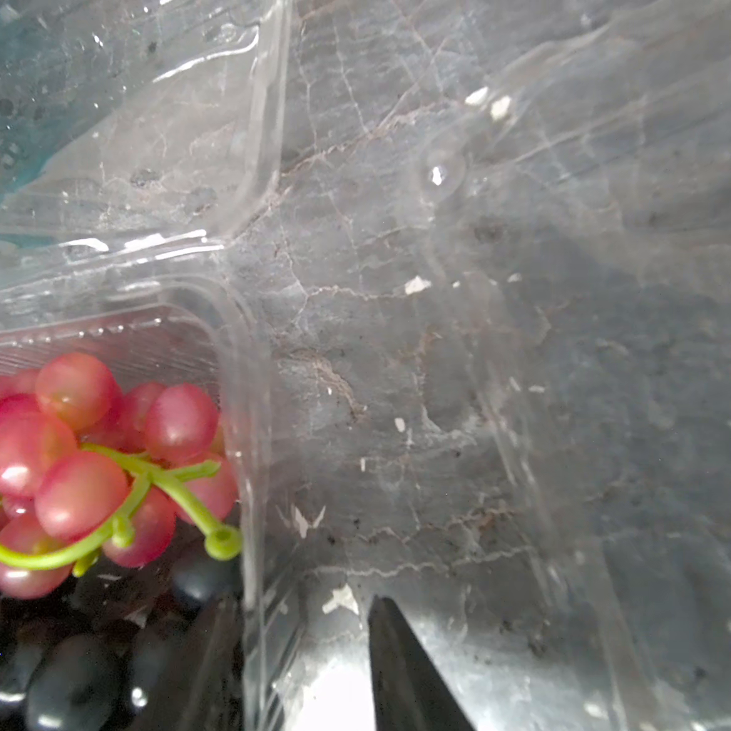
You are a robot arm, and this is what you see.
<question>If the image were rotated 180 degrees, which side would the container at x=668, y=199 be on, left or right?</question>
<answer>left</answer>
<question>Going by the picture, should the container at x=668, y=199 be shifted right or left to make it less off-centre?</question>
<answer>left</answer>
